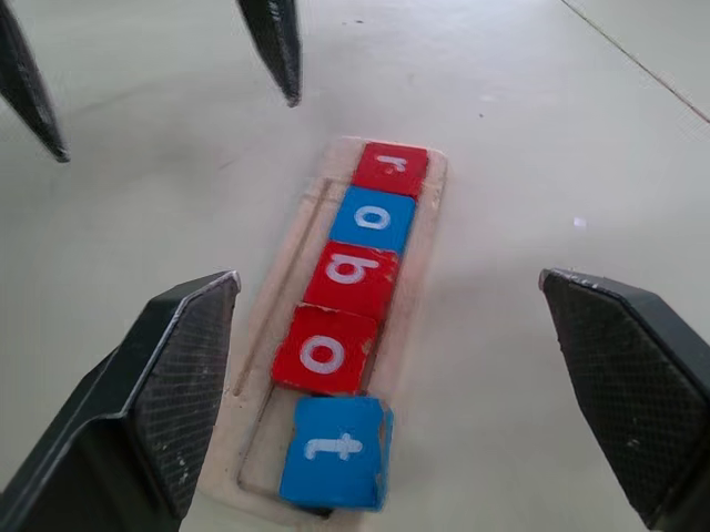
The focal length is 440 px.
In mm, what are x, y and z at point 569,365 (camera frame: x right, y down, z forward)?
(46, 21, 91)

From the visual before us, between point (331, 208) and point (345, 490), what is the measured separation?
0.120 metres

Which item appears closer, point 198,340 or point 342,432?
point 198,340

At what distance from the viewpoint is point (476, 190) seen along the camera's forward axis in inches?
8.27

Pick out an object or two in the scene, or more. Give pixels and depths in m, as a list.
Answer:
- wooden tray (264,365): 0.162 m

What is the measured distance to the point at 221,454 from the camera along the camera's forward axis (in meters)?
0.146

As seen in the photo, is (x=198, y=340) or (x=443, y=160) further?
(x=443, y=160)

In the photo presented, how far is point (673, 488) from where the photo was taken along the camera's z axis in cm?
6.1

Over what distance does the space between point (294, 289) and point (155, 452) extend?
4.77 inches

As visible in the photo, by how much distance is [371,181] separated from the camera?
7.98 inches

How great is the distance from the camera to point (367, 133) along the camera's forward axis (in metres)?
0.237

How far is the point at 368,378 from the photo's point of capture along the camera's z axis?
0.514 feet

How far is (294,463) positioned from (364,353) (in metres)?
0.043

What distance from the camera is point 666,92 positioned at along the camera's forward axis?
0.780ft

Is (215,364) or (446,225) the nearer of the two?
(215,364)

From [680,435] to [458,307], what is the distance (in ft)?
0.376

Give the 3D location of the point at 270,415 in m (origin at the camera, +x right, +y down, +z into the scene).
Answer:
(-0.027, 0.052, 0.151)

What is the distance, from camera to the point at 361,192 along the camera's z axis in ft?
0.653
